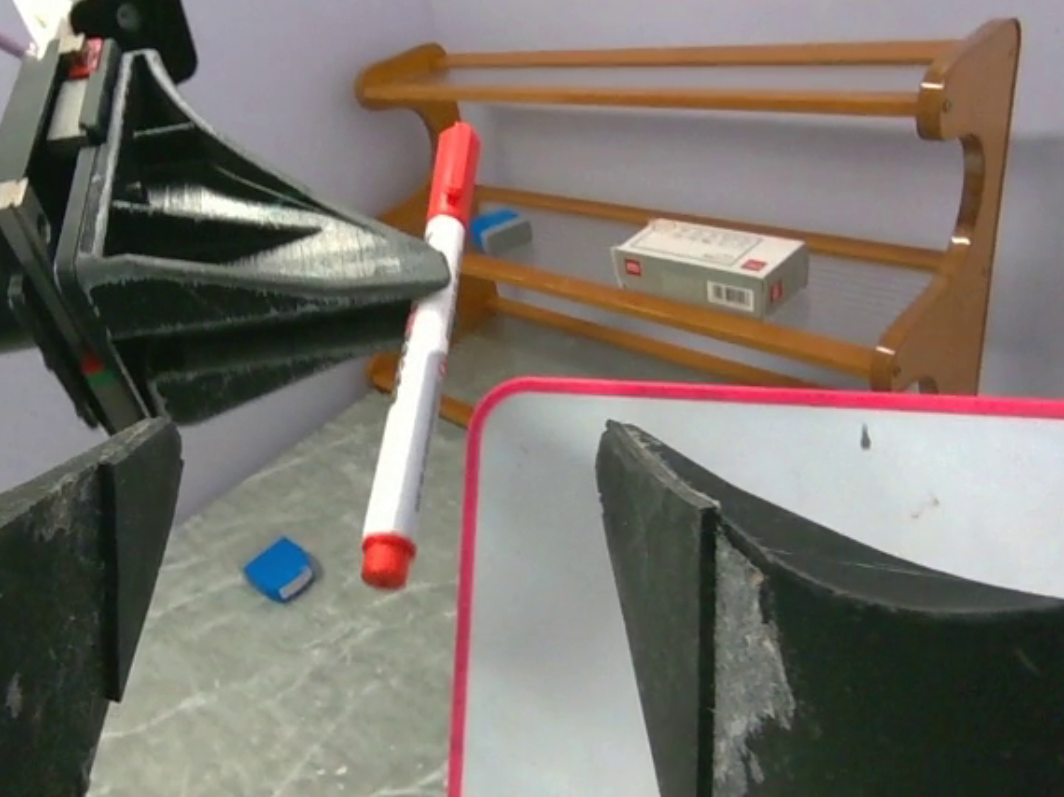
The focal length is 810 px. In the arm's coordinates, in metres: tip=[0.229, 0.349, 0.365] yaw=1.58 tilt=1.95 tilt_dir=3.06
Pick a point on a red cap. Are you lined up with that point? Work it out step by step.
Red cap: pixel (460, 142)
Where the gripper would land, going straight down: (402, 498)
Offset right in the picture ≈ 0.024 m
Offset up in the picture ≈ 0.101 m
Picture right, in the arm's axes = (cos(yaw), sin(yaw)) = (cos(1.58), sin(1.58)) = (-0.009, 1.000)
Picture up, in the arm's axes = (-sin(yaw), cos(yaw)) = (-1.000, -0.009)
Move = offset right · picture right + offset up · picture up = 0.024 · (-0.009, 1.000) + 0.101 · (-1.000, -0.009) = (-0.101, 0.023) m
Target = tip + move = (0.229, 0.349) + (-0.101, 0.023) = (0.128, 0.372) m
Length of the move = √((-0.101)² + 0.023²) = 0.104 m
Lined up (within 0.02 m)? 0.104 ≥ 0.02, so no
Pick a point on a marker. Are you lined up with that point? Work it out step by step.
Marker: pixel (422, 366)
Where the gripper would land, going straight down: (402, 498)
Offset right in the picture ≈ 0.006 m
Offset up in the picture ≈ 0.031 m
Picture right, in the arm's axes = (cos(yaw), sin(yaw)) = (cos(1.58), sin(1.58)) = (-0.009, 1.000)
Picture up, in the arm's axes = (-sin(yaw), cos(yaw)) = (-1.000, -0.009)
Move = offset right · picture right + offset up · picture up = 0.006 · (-0.009, 1.000) + 0.031 · (-1.000, -0.009) = (-0.031, 0.006) m
Target = tip + move = (0.229, 0.349) + (-0.031, 0.006) = (0.198, 0.355) m
Length of the move = √((-0.031)² + 0.006²) = 0.032 m
Lined up (within 0.02 m)? 0.032 ≥ 0.02, so no
